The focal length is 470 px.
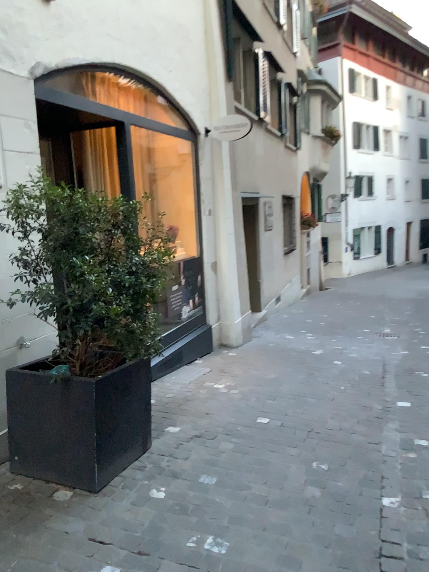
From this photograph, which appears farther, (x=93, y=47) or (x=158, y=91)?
(x=158, y=91)

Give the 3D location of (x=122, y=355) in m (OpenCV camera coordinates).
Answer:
(-0.51, 0.42, 2.65)

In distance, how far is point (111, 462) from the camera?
266 centimetres

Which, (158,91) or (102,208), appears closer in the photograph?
(102,208)

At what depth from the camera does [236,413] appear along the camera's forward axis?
12.0ft

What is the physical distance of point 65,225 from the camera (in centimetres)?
256

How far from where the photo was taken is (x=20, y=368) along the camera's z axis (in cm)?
290

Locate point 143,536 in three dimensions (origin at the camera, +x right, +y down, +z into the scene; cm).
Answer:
(-32, 116, 214)

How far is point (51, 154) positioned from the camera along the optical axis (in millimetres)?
4078

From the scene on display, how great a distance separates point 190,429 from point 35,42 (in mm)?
2758

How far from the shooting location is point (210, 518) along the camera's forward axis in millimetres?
2281

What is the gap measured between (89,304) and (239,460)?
4.39 feet

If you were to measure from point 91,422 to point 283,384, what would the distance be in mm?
2321

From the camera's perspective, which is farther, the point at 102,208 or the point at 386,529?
the point at 102,208

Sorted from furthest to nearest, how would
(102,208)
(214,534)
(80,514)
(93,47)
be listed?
(93,47) > (102,208) > (80,514) > (214,534)

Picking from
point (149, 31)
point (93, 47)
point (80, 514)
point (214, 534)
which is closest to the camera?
point (214, 534)

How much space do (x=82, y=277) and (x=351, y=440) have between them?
2.13 metres

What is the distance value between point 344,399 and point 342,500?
166 cm

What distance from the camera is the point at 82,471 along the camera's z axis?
2.54 m

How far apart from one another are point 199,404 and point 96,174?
7.98ft

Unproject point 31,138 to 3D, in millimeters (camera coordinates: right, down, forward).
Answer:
(-1130, -875, 2938)

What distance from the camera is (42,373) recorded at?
265 centimetres

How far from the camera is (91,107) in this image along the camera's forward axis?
11.6ft
